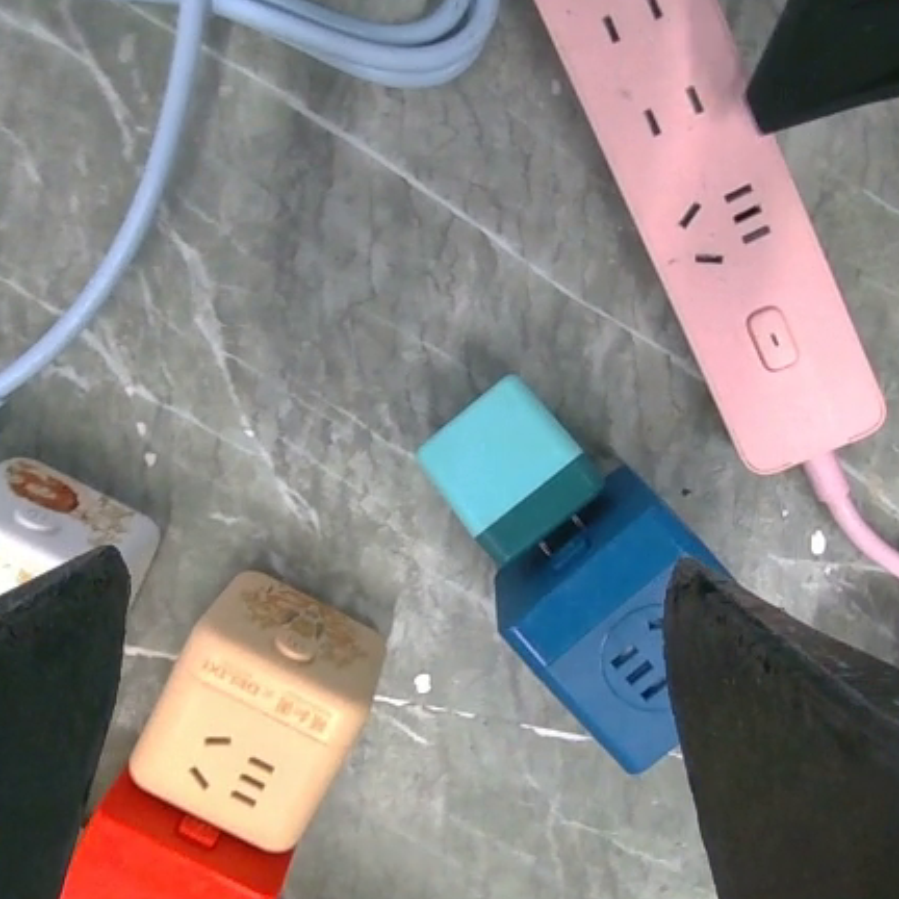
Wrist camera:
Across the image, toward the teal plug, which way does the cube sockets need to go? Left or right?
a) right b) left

a

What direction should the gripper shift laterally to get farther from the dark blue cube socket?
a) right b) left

b

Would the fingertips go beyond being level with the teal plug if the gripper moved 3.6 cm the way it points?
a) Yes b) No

b

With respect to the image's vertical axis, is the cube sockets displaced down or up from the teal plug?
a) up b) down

b

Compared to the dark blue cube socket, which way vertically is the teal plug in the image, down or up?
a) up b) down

a

